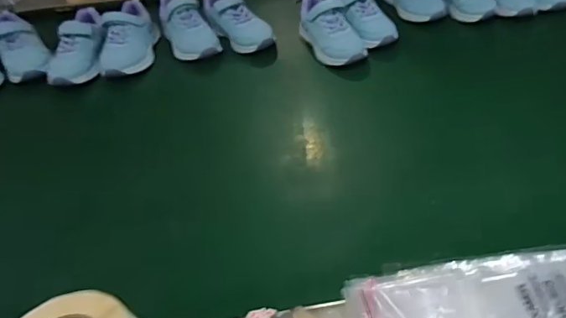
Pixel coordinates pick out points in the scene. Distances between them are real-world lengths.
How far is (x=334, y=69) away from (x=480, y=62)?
0.945 feet

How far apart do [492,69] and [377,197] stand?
32.9cm

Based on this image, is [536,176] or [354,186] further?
[354,186]

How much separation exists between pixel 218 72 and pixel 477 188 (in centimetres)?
51.8

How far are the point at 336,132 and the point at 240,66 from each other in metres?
0.214

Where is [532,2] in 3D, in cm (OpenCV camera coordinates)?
(46.3, -29.3, 80.5)

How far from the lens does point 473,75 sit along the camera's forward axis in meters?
0.850

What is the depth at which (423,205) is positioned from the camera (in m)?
0.872

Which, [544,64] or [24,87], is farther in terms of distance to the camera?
[24,87]

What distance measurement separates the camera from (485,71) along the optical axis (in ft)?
2.760

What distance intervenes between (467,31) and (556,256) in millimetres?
538

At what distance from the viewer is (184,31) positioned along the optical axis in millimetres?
875

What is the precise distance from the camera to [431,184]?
2.864 ft

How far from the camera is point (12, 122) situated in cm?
95.5

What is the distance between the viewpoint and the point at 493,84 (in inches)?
32.70

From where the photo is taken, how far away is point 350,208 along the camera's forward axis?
89.5 cm

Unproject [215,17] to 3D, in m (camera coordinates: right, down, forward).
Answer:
(-0.113, -0.254, 0.879)

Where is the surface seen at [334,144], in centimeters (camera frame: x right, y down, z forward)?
(10.4, -2.8, 90.4)

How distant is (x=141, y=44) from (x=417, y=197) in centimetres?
57.5

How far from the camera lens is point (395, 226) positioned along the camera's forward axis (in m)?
0.883

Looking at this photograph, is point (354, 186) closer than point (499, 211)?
No
